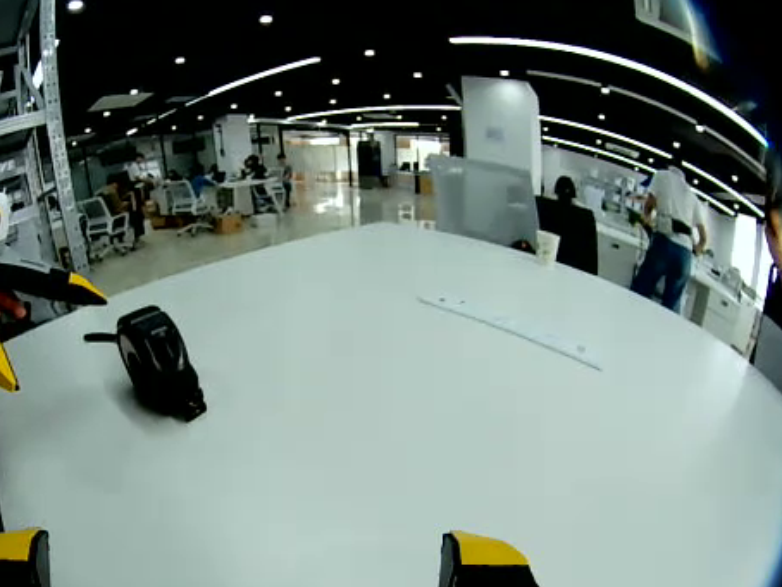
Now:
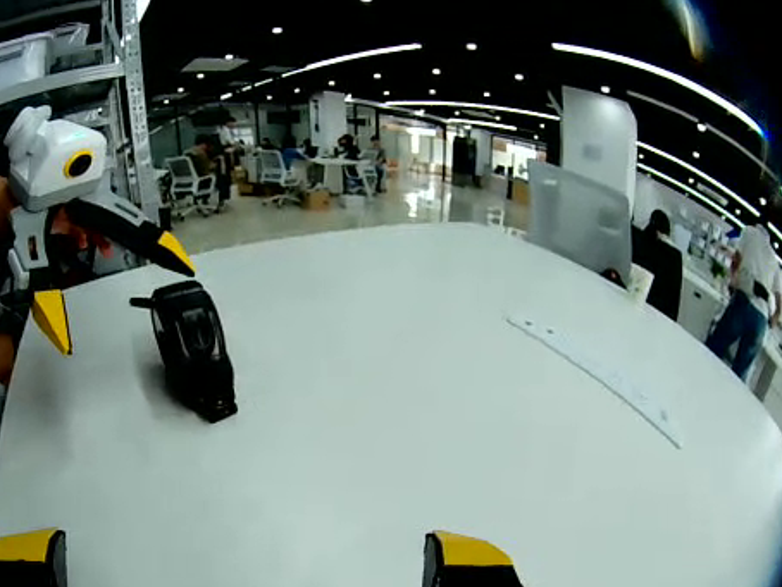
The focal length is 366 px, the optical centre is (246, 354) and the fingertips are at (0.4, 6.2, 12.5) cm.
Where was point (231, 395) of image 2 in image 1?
[200, 396]
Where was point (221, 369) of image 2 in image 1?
[187, 377]
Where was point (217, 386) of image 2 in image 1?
[187, 391]
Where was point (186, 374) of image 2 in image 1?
[158, 385]
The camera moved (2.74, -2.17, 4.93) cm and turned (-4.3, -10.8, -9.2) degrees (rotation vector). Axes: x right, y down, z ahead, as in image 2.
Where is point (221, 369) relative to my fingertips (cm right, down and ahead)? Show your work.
Match in image 1: (187, 377)
Lens distortion: small
With the camera's turn undone = (187, 377) rotated by (4.3, 10.8, 9.2) degrees = (256, 345)
Parallax in x = 256 − 221 = 35 px
Pixels from centre = 256 − 246 = 10 px
Depth = (focal length × move right − pixels from centre × move ahead) ÷ parallax = (366 × 2.74 − 10 × 4.93) ÷ 35 = (1002.84 − 49.3) ÷ 35 = 953.54 ÷ 35 = 27.2 cm
Right of the camera = (x − centre x) × depth ÷ focal length = (221 − 246) × 27.2 ÷ 366 = -1.9 cm
Down from the camera = (y − centre y) × depth ÷ focal length = (369 − 354) × 27.2 ÷ 366 = 1.1 cm
Offset = (right, down, depth) − fingertips = (-1.9, 1.1, 27.2) − (0.4, 6.2, 12.5) = (-2.3, -5.1, 14.7) cm
Between the fingers? no
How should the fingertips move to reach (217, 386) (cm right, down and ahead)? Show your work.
Match in image 1: (187, 391)
Lens distortion: small
With the camera's turn undone = (187, 391) rotated by (4.3, 10.8, 9.2) degrees = (253, 359)
Parallax in x = 253 − 217 = 36 px
Pixels from centre = 253 − 246 = 7 px
Depth = (focal length × move right − pixels from centre × move ahead) ÷ parallax = (366 × 2.74 − 7 × 4.93) ÷ 36 = (1002.84 − 34.51) ÷ 36 = 968.33 ÷ 36 = 26.9 cm
Right of the camera = (x − centre x) × depth ÷ focal length = (217 − 246) × 26.9 ÷ 366 = -2.1 cm
Down from the camera = (y − centre y) × depth ÷ focal length = (386 − 354) × 26.9 ÷ 366 = 2.4 cm
Offset = (right, down, depth) − fingertips = (-2.1, 2.4, 26.9) − (0.4, 6.2, 12.5) = (-2.5, -3.8, 14.4) cm
Between the fingers? no
